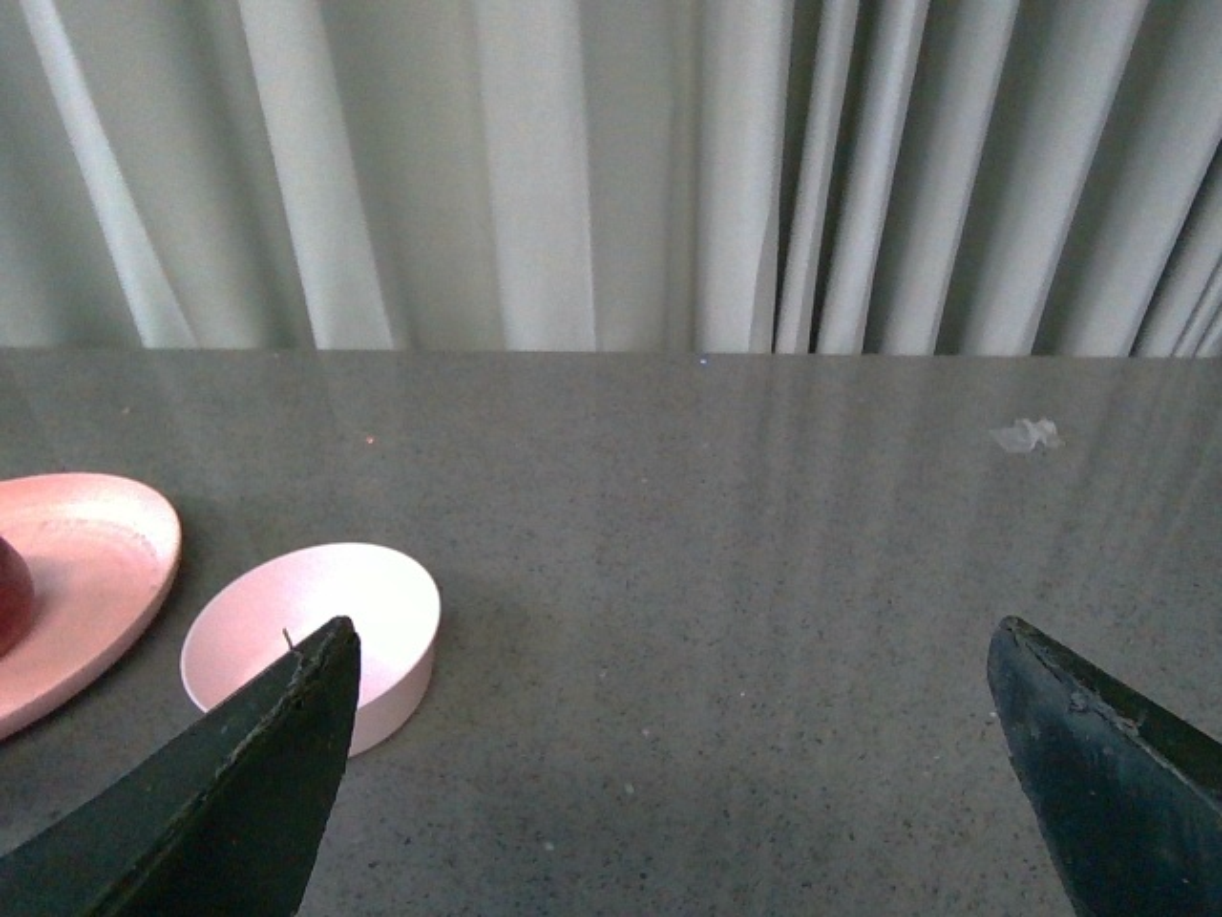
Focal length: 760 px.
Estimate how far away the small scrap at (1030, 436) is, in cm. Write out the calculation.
Actual size ≈ 5.1 cm
Edges: (991, 436), (1058, 436)
Size in pixels = 1058 - 991 = 67 px
Depth = focal length · actual size / size in pixels = 760 · 5.1 / 67 = 57.9 cm
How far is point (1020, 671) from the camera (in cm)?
9.3
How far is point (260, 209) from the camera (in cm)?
69.4
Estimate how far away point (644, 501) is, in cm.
51.7
